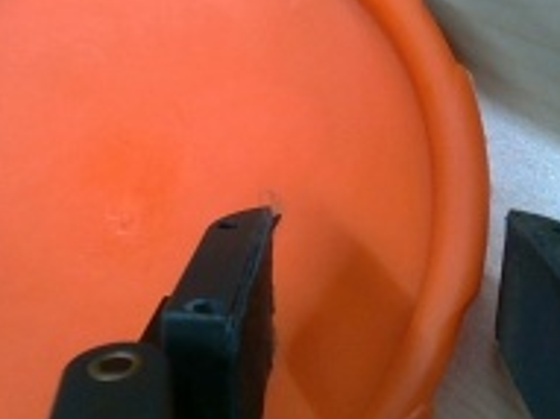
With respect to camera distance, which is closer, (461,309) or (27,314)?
(461,309)

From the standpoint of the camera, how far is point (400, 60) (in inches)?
4.67

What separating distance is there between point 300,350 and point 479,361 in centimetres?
3.2

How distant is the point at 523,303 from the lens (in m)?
0.084

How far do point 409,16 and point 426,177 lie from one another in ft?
0.097

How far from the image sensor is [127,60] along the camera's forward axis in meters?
0.145

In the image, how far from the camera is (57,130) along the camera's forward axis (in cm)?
14.6

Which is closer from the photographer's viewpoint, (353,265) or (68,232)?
(353,265)

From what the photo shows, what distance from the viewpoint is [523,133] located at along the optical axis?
0.404ft

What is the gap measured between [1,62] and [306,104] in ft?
0.244

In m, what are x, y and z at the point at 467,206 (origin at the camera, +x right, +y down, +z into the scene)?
(0.030, 0.000, 0.100)

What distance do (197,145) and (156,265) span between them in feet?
0.087

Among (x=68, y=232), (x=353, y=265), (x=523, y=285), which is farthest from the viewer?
(x=68, y=232)

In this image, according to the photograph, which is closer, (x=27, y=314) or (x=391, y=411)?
(x=391, y=411)

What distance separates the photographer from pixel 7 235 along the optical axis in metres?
0.142

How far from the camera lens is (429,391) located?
0.096 m

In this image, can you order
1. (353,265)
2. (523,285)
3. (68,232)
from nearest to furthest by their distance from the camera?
1. (523,285)
2. (353,265)
3. (68,232)

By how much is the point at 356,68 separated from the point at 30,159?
75 millimetres

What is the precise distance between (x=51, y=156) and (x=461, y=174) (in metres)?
0.091

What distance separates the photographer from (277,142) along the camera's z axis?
13.0 centimetres

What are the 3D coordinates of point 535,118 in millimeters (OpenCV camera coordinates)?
(51, -18, 123)

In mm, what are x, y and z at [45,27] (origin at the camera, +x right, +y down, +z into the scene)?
(-54, -42, 151)

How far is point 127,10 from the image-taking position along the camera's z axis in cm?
14.6
